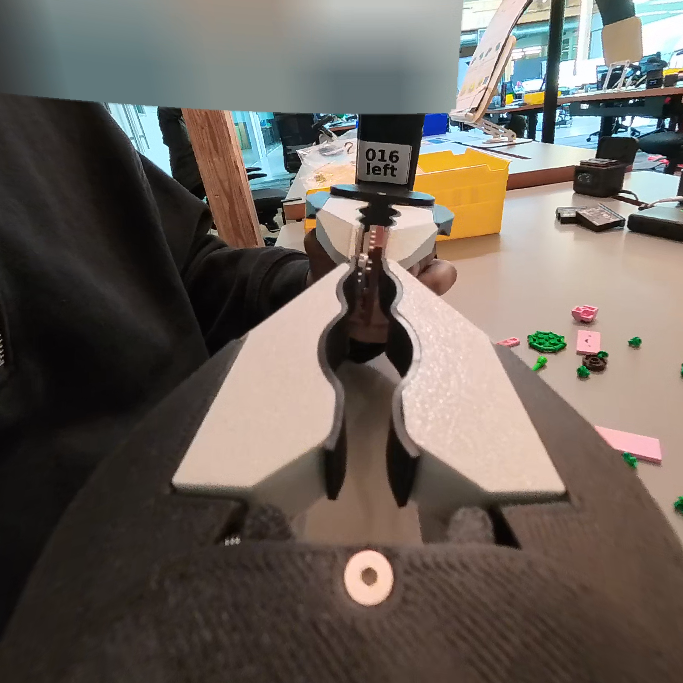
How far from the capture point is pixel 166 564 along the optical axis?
0.060 meters

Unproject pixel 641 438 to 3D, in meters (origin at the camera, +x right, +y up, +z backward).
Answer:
(0.175, -0.054, -0.227)

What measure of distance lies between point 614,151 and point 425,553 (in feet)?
2.743

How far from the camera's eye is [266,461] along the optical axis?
71 millimetres

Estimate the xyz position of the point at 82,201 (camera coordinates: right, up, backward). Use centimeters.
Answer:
(-16.1, 9.2, -26.0)

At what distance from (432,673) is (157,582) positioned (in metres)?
0.034

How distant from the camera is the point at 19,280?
0.668ft

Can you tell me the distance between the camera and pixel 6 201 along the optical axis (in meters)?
0.207

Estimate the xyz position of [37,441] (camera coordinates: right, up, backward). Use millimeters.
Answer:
(-137, -43, -202)

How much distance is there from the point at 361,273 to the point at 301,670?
4.40 inches

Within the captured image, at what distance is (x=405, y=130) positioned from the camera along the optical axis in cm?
25.6

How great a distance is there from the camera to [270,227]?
248.8 cm

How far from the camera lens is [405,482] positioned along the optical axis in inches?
3.07

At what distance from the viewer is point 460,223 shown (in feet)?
1.815

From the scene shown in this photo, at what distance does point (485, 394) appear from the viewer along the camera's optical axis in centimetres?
8.0

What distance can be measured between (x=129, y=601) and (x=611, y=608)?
57 millimetres

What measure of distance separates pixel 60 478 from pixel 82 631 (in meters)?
0.183

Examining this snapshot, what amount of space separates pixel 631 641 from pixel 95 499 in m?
0.074
